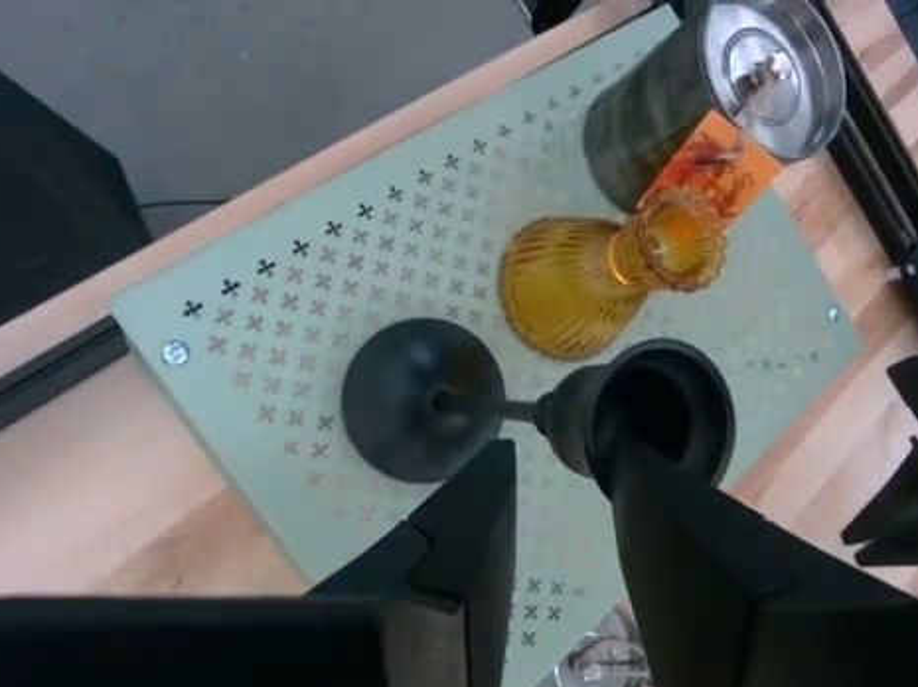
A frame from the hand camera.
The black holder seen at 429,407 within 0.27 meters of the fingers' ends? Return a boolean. true
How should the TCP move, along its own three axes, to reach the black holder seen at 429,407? 0.043 meters left / 0.052 meters down / 0.143 meters forward
